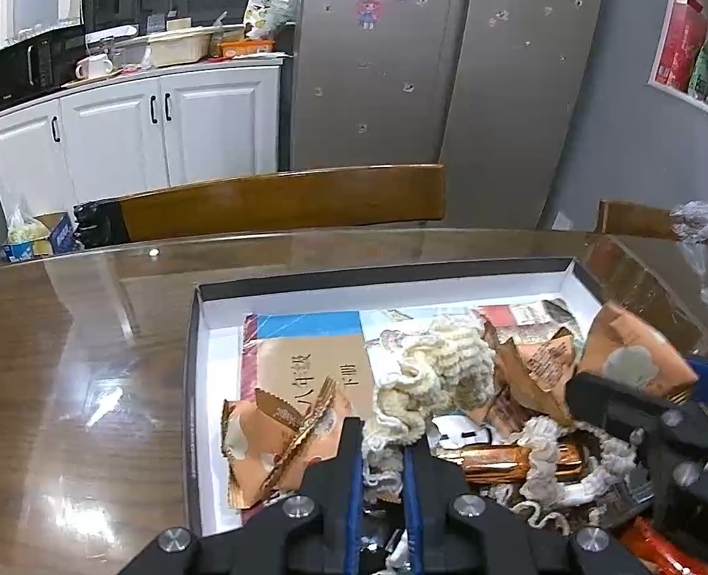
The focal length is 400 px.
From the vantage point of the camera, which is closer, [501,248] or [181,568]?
[181,568]

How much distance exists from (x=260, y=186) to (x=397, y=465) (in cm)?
41.0

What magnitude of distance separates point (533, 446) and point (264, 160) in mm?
1508

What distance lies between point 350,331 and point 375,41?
3.112ft

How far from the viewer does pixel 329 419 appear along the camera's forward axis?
0.161 meters

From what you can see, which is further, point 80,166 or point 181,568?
point 80,166

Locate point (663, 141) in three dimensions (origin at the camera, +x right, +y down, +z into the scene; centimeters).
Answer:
(85.0, -43.9, 82.9)

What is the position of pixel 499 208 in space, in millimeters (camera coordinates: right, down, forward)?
(495, -279, 1310)

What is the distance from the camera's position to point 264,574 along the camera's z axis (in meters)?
0.055

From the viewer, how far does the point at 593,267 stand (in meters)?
0.391

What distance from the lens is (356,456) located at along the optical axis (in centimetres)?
9.6

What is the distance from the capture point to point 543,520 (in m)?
0.150

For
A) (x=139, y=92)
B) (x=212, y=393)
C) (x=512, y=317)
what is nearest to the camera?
(x=212, y=393)

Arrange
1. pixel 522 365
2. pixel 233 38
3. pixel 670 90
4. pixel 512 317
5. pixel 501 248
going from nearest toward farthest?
pixel 522 365, pixel 512 317, pixel 501 248, pixel 670 90, pixel 233 38

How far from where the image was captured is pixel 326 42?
2.990 ft

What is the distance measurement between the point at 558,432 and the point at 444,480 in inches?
4.89

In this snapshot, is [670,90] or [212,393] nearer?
[212,393]

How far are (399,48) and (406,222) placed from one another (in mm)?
719

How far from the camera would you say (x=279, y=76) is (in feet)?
4.237

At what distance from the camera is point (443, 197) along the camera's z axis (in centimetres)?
48.3

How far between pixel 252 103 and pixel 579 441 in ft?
4.809

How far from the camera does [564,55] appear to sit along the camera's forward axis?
0.982 meters

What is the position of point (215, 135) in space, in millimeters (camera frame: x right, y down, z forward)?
(-522, -573, 1377)
